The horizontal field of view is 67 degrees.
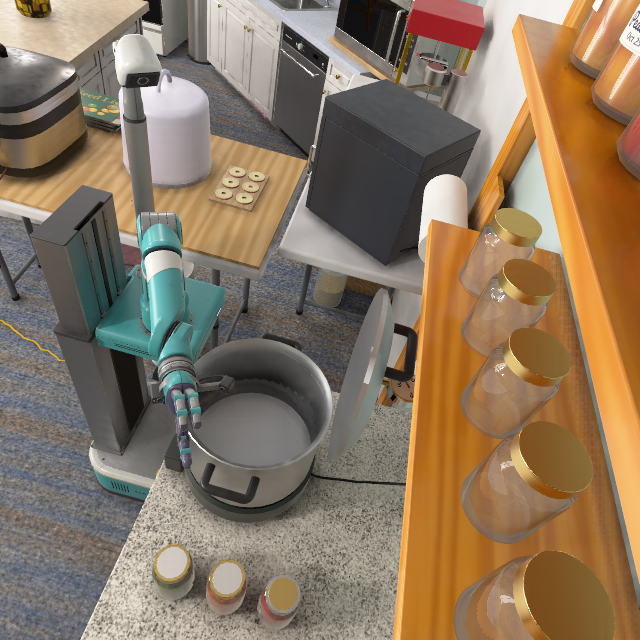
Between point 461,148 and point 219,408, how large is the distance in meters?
1.137

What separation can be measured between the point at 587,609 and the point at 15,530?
2.072 meters

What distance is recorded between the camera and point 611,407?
222mm

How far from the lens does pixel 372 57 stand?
3003 mm

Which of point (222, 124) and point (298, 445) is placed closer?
point (298, 445)

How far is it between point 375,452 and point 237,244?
2.834ft

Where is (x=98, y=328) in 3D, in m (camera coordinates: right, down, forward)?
(-0.616, 0.024, 1.342)

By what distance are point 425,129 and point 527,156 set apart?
1.476 ft

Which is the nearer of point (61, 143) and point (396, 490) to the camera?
point (396, 490)

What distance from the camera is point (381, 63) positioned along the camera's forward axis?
2959 mm

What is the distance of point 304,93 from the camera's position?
3583mm

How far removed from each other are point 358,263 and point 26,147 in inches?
47.45

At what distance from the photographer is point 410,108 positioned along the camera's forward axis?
1643 mm

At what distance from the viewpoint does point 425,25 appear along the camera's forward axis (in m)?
2.123

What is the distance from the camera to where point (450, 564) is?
0.474 m

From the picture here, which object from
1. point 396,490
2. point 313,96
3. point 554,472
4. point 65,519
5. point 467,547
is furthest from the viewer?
point 313,96

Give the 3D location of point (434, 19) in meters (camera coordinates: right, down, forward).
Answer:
(0.497, -1.304, 2.093)

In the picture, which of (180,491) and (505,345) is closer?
(505,345)

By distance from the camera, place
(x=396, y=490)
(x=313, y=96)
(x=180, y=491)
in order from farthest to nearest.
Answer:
(x=313, y=96) → (x=396, y=490) → (x=180, y=491)

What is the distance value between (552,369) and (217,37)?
478.2 cm

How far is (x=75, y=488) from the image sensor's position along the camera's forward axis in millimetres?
1952

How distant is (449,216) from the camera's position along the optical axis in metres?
1.250

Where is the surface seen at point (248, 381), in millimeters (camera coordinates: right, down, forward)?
(-179, 154, 1208)
